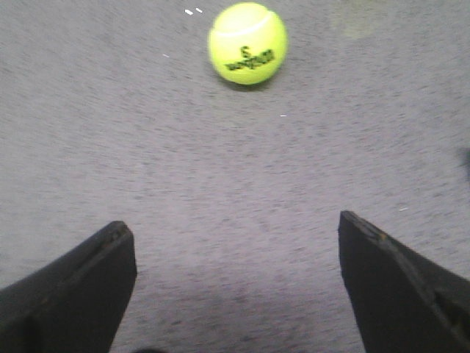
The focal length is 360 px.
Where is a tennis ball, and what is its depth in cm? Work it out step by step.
Pixel: (247, 40)
Endpoints: (208, 43), (287, 43)
Size in pixels = 287 - 208 = 79 px
Actual size ~ 6.6 cm
Depth = focal length * actual size / size in pixels = 360 * 6.6 / 79 = 30.1 cm
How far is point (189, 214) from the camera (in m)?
0.26
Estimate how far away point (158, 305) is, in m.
0.22
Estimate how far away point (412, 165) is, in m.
0.29
